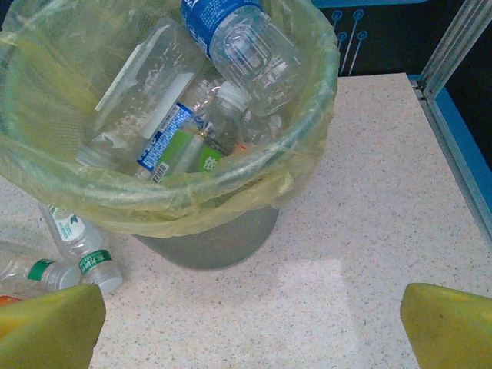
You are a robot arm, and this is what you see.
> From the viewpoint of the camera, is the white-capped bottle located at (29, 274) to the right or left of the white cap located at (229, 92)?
Left.
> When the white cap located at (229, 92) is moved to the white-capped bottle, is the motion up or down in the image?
Down.
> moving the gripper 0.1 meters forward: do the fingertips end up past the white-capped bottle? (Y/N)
N.
